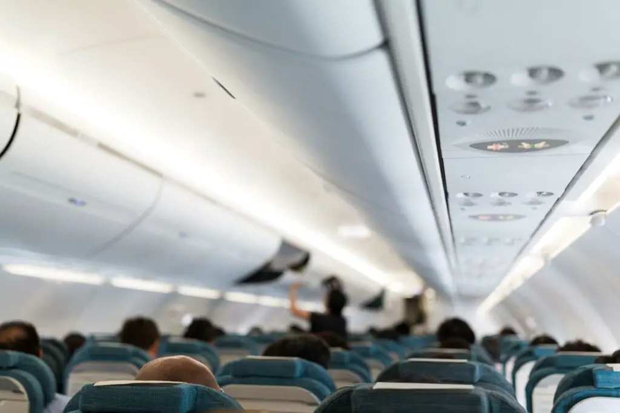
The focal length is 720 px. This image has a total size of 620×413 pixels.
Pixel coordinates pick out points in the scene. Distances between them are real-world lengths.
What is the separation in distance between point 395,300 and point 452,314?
3.71 meters

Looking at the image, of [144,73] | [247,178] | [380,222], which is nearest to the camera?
[144,73]

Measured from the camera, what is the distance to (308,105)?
2885mm

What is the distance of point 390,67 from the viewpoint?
7.98 feet

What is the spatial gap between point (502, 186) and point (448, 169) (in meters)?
0.68

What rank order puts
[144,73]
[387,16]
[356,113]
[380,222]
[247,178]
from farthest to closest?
[247,178]
[380,222]
[144,73]
[356,113]
[387,16]

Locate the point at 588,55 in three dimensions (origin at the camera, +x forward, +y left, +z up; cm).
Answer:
(225, -87, 47)

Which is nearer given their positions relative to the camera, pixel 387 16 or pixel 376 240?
pixel 387 16

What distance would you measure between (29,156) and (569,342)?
17.3ft

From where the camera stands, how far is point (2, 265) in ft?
24.0

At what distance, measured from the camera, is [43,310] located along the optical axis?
29.9 ft

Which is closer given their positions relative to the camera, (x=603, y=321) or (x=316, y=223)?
(x=603, y=321)

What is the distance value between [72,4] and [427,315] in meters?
27.0

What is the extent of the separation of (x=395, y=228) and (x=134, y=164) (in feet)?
8.66

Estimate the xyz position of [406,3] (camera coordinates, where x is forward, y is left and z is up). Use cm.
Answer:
(191, -26, 54)

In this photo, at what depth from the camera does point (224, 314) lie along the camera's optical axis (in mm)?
15891

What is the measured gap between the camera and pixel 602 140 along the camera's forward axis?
341 centimetres

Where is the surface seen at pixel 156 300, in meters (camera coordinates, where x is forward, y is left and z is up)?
(12.05, 2.58, -1.57)

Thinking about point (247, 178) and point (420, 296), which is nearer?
point (247, 178)

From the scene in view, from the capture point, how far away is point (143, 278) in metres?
9.61

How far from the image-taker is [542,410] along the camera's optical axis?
15.0ft

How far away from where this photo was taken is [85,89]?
5.21 metres

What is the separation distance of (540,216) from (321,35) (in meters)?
4.42
